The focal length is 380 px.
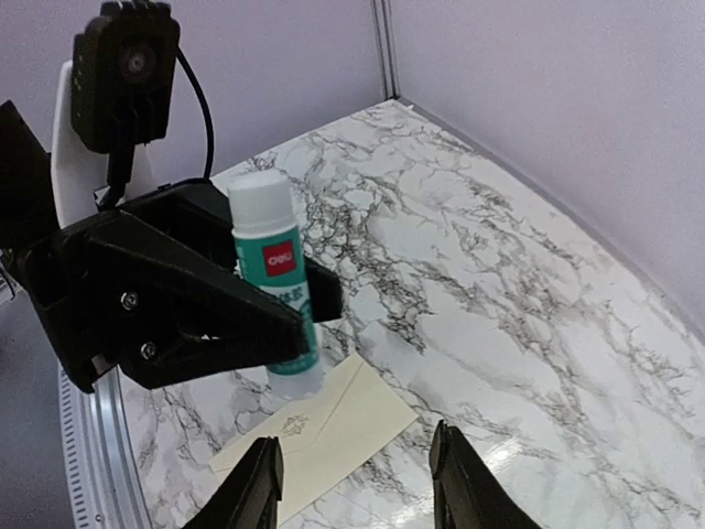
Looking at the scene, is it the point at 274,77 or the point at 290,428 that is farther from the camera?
the point at 274,77

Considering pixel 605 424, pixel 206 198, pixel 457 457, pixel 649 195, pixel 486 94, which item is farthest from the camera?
pixel 486 94

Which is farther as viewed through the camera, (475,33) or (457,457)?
(475,33)

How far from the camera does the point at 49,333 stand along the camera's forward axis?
0.110 m

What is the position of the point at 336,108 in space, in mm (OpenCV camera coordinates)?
(-17, -364, 854)

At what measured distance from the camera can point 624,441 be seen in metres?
0.305

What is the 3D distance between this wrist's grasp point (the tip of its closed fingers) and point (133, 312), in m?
0.085

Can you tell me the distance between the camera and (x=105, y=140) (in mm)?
111

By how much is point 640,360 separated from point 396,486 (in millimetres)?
329

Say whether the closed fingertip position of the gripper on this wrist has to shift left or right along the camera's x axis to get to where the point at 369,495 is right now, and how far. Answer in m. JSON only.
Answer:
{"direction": "right", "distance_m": 0.025}

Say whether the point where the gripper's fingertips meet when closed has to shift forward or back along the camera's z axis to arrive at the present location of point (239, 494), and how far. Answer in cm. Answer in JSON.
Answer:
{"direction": "back", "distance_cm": 2.8}

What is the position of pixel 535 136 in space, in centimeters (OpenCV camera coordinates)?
(31.6, -20.6, 54.6)

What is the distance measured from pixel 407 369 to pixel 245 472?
365 millimetres

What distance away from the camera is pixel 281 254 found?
10.5 cm

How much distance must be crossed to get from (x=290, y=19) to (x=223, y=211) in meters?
0.706

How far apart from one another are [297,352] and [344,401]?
327mm

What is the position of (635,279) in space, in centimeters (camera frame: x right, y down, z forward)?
(41.2, 2.4, 42.8)

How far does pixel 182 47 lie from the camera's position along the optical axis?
59.1 cm

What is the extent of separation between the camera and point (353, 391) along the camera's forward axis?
410 mm

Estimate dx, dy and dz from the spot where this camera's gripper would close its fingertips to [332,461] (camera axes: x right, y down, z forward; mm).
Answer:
(-13, 157, 269)

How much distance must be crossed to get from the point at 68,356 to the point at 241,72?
0.716m

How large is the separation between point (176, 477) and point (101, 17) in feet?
1.475

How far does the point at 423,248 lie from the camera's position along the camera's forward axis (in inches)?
20.82

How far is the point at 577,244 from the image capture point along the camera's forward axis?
485 millimetres

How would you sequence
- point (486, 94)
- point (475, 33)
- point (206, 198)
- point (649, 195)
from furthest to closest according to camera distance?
point (486, 94) > point (475, 33) > point (649, 195) > point (206, 198)

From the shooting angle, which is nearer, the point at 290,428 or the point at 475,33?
the point at 290,428

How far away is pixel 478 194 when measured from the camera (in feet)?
1.904
